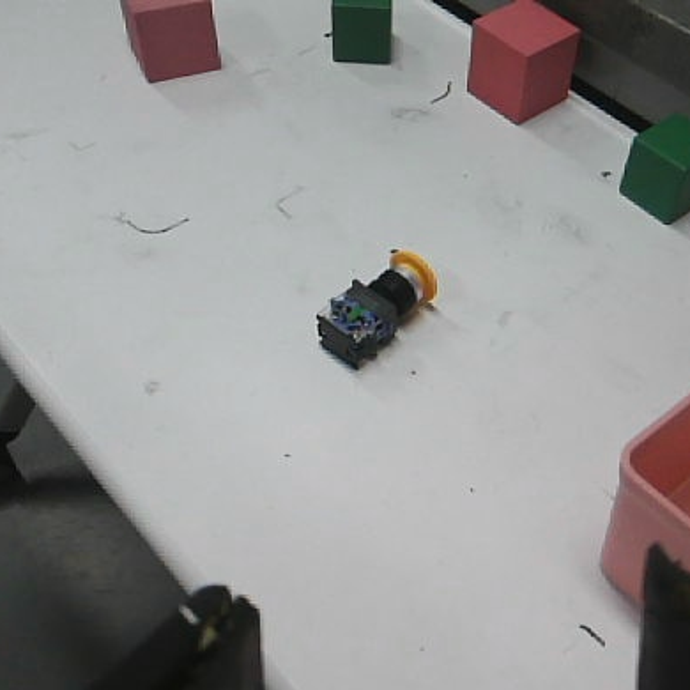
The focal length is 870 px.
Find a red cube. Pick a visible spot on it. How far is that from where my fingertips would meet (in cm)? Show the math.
Where the fingertips would meet: at (450, 643), depth ≈ 11.7 cm
Red cube: at (522, 62), depth ≈ 64.7 cm
Ahead = object depth − fingertip depth = 64.7 − 11.7 = 53.0 cm
Right of the fingertips ≈ 6.7 cm
Down from the fingertips ≈ -28.4 cm
Distance = √(ahead² + right² + down²) = √(53.0² + 6.7² + (-28.4)²) = 60.5 cm
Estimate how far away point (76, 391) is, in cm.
51.1
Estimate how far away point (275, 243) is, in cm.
59.7
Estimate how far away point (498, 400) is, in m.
0.529
